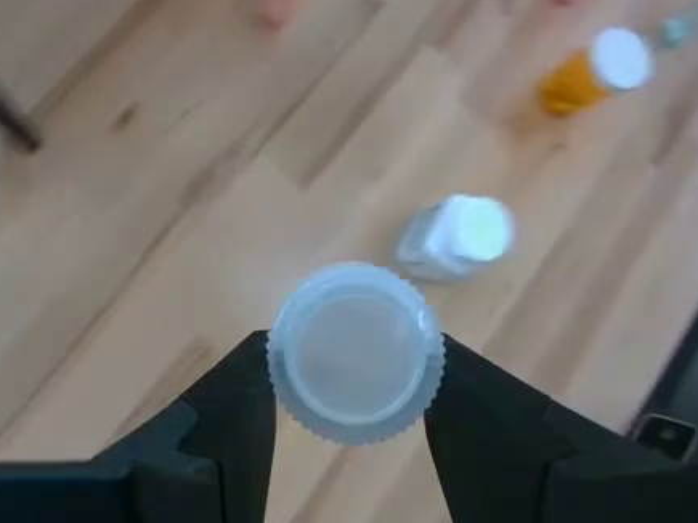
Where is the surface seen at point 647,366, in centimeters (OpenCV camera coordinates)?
(24.1, 8.6, 44.3)

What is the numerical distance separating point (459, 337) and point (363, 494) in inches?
5.24

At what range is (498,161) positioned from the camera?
1.372 feet

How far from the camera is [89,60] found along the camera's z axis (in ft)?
1.095

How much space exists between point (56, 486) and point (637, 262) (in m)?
0.488

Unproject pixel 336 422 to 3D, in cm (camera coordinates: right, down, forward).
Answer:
(-0.2, 2.6, 8.4)

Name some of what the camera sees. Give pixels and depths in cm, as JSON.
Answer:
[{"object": "white-capped bottle", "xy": [353, 353], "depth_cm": 8.4}, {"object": "orange bottle", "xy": [589, 71], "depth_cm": 38.1}]

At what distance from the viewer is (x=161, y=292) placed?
0.336 meters

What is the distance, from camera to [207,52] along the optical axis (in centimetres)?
35.8

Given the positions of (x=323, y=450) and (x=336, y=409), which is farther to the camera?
(x=323, y=450)

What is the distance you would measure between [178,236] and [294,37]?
0.552ft

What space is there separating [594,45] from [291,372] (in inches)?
15.01

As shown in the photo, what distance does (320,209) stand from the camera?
37.3cm

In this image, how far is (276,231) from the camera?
36.2 cm

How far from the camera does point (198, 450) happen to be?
0.059m

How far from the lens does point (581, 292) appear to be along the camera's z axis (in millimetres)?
430

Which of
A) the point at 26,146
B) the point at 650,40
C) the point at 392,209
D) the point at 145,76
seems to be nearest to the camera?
the point at 26,146
